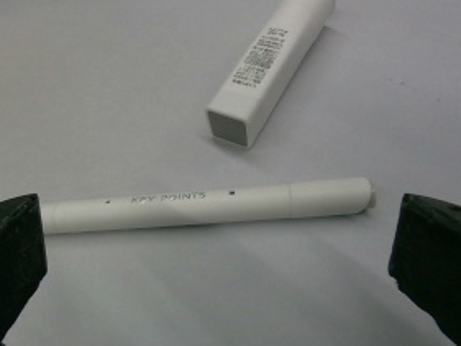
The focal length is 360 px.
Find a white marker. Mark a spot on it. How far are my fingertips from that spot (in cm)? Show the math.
Where the fingertips would meet: pixel (211, 200), depth ~ 11.2 cm
White marker: pixel (337, 197), depth ~ 12.2 cm
Forward = object depth - fingertip depth = 12.2 - 11.2 = 1.0 cm
Right of the fingertips ~ 4.4 cm
Down from the fingertips ~ -0.1 cm
Total distance = sqrt(forward**2 + right**2 + down**2) = sqrt(1.0**2 + 4.4**2 + (-0.1)**2) = 4.5 cm
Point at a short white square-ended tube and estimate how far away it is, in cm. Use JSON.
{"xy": [243, 104], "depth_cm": 14.0}
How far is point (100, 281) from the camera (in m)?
0.133
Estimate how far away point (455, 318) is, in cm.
7.0
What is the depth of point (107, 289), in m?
0.131
